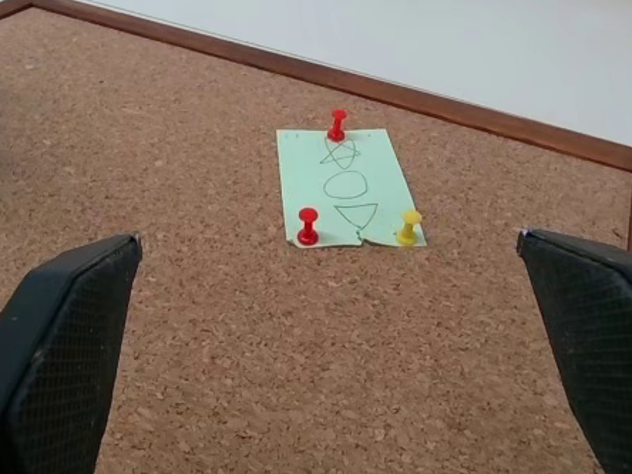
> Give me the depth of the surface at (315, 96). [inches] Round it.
~11 inches.
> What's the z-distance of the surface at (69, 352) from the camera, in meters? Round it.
~0.07 meters.
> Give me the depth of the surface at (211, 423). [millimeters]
~145 millimeters.
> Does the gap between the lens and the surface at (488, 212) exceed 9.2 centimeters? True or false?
True.
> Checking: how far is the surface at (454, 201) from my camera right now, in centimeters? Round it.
~22 centimeters.
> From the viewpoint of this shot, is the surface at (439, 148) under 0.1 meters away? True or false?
False.
